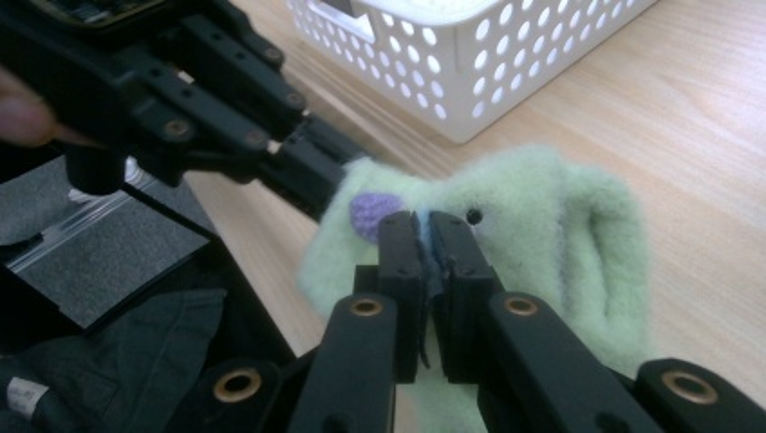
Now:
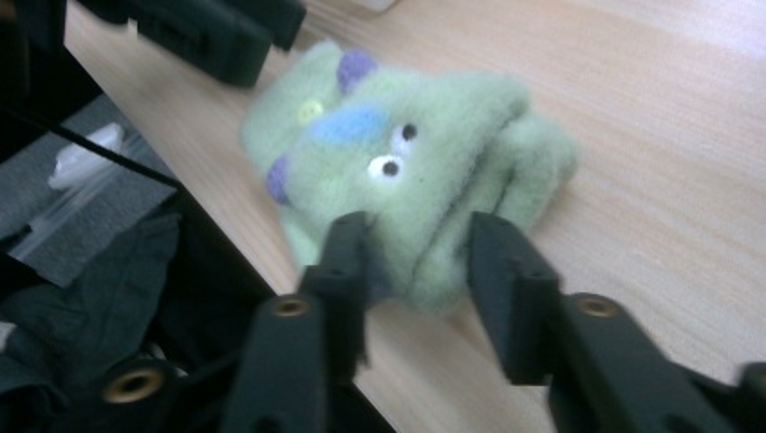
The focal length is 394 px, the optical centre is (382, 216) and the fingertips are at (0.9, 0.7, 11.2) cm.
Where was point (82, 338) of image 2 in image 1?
[110, 408]
